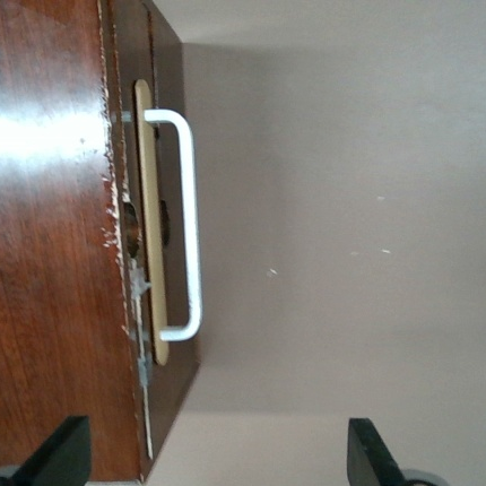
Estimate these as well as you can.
[INFO] range to the dark wooden box seen at 1,236 from gripper tips (inches): 7.7
